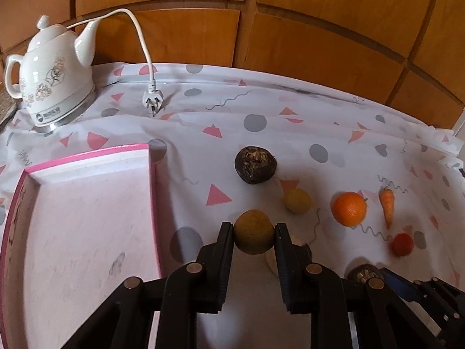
Does the orange fruit at 349,208 fall inside the left half of the frame? -> no
Which side should I shove the pink-rimmed white tray at 79,231 from, left or right, so it slides out of the frame across the more distant side edge? -> left
